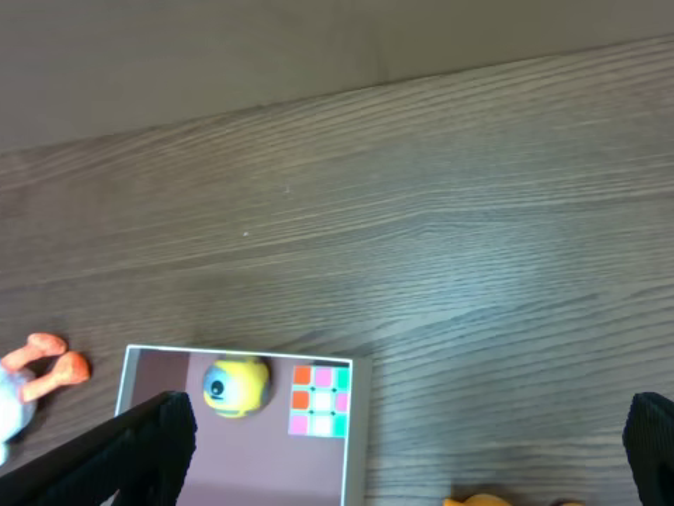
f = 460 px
<question>Given the fingertips' 10 cm straight-line range, does the round toy seen at (235, 380) lie in range? Format: JSON</question>
<answer>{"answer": false}</answer>
<question>Is 40 cm forward too short, in the sense that the gripper's fingertips would stop short of the colourful puzzle cube seen at (319, 395)? Format: JSON</question>
<answer>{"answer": false}</answer>
<question>Does the colourful puzzle cube seen at (319, 395) have to shift right to be in line with the gripper, which stays put? Format: JSON</question>
<answer>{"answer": true}</answer>
